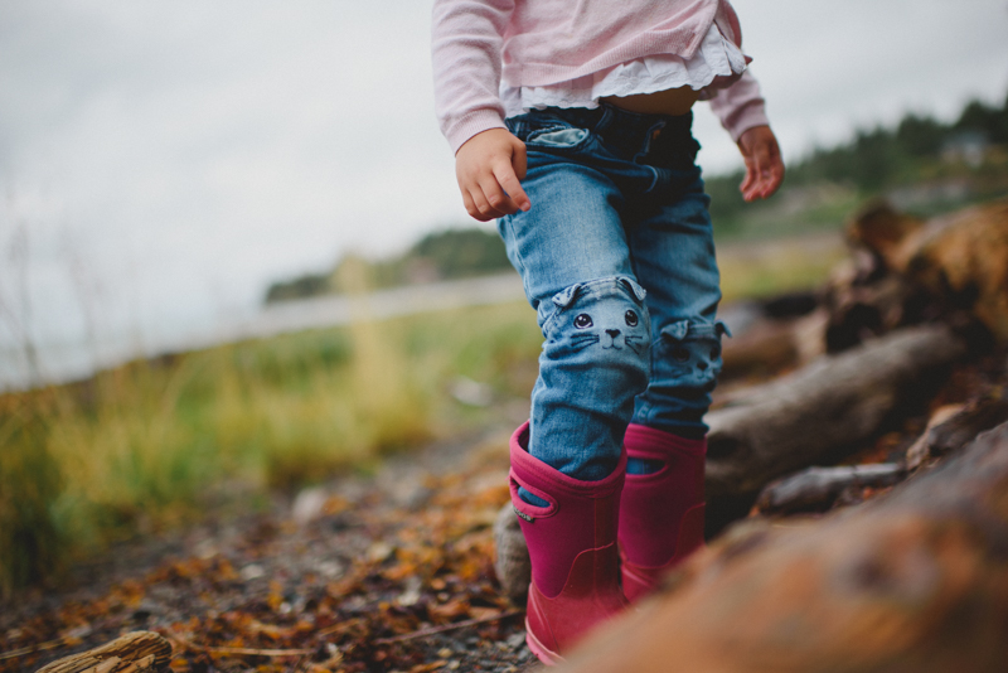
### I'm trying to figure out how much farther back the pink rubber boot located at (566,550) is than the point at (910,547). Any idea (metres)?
0.283

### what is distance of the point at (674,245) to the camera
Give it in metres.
0.672

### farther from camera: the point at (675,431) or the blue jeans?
point at (675,431)

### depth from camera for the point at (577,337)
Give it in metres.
0.535

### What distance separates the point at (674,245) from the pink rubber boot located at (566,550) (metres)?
0.318

